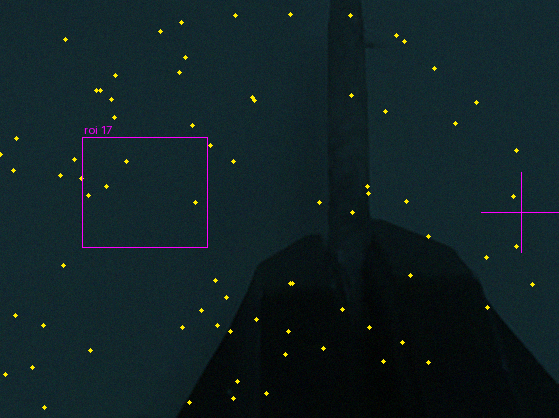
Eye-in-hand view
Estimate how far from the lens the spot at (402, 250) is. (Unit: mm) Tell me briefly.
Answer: Roughly 84 millimetres.
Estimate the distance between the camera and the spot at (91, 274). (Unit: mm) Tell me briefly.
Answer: About 107 millimetres.
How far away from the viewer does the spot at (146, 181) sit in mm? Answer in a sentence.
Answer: The spot at (146, 181) sits about 113 millimetres away.
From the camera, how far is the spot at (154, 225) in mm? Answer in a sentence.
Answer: I'd estimate 110 millimetres.
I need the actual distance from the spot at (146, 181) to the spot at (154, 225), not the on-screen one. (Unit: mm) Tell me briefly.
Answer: Best guess: 7 millimetres.
